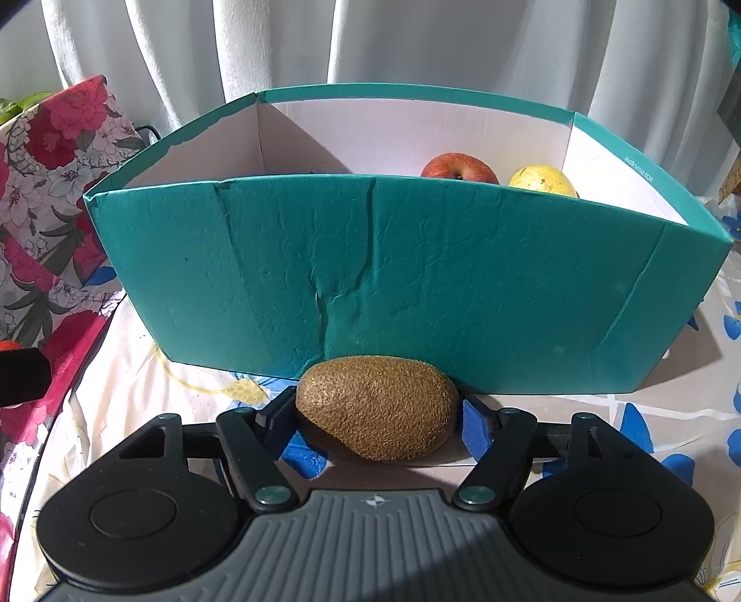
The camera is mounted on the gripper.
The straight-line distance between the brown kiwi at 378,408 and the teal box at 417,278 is 4.8 centimeters.
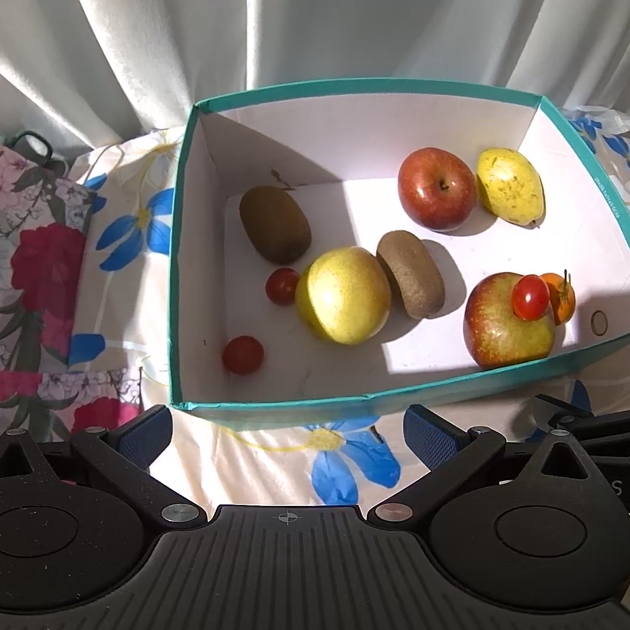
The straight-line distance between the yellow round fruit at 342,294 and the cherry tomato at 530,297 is 11.5 centimeters.
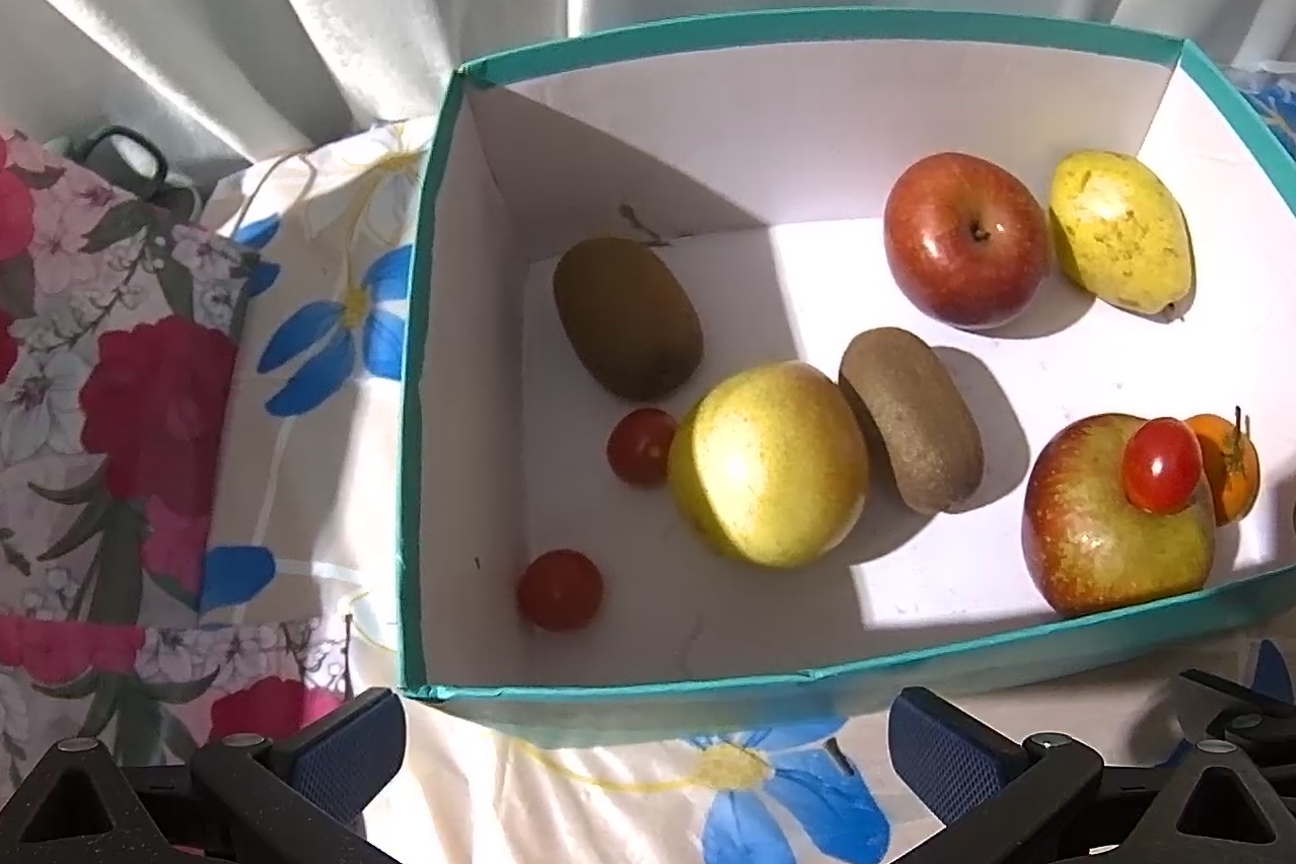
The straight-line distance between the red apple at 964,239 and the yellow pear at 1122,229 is 7.1 centimeters.
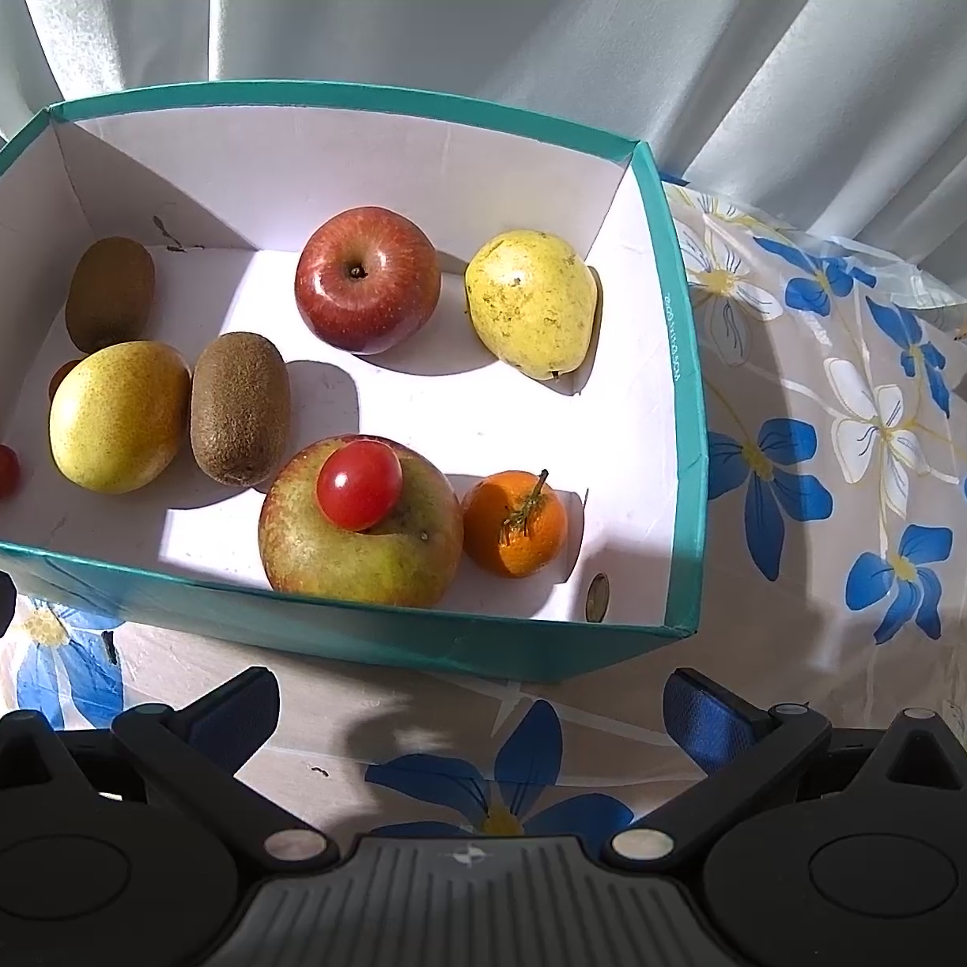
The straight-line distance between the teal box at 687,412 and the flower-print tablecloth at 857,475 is 21.9 centimeters.
